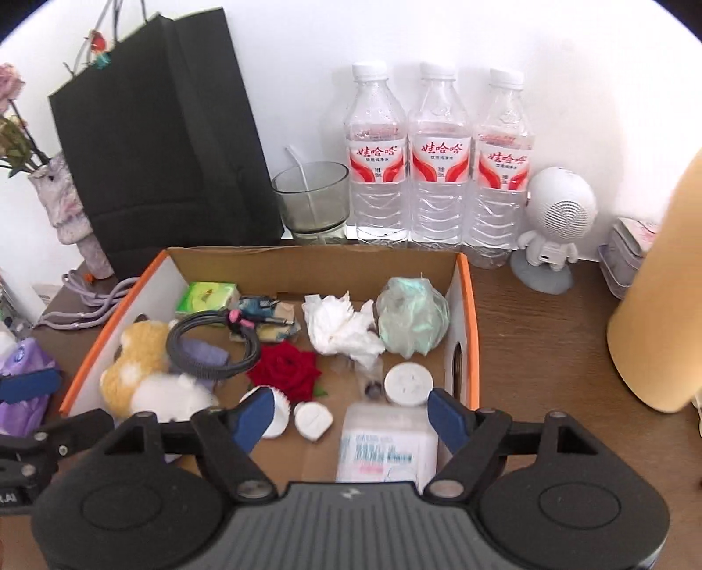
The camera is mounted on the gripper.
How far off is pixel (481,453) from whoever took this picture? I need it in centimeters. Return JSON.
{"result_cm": 6.8}
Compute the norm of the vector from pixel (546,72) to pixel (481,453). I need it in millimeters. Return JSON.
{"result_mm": 355}
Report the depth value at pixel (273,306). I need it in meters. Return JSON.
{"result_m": 0.319}
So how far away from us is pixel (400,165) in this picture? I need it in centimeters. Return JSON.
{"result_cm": 29.5}
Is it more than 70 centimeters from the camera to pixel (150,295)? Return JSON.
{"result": false}
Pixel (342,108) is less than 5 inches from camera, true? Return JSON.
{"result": false}
